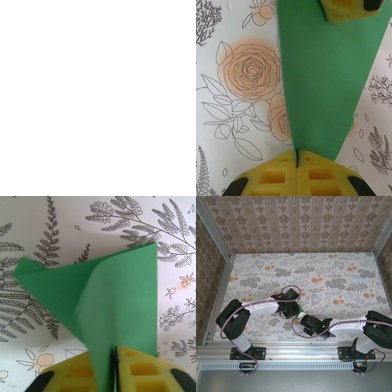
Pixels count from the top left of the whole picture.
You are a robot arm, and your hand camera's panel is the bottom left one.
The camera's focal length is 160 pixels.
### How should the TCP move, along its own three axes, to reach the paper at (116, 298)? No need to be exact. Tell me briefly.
I'd say 0 cm right, 3 cm up and 2 cm forward.

